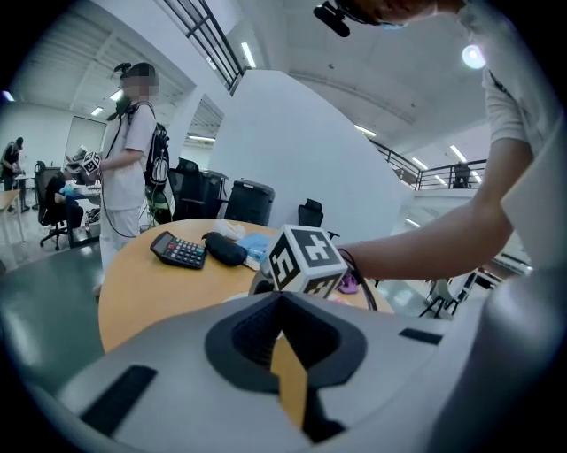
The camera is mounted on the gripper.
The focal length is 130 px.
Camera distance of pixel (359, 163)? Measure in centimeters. 210.7cm
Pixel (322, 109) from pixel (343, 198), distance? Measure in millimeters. 1731mm
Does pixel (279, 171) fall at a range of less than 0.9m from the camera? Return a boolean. False
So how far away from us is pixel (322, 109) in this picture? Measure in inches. 76.7in
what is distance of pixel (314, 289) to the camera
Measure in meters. 0.131m
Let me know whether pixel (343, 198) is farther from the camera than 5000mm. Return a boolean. False
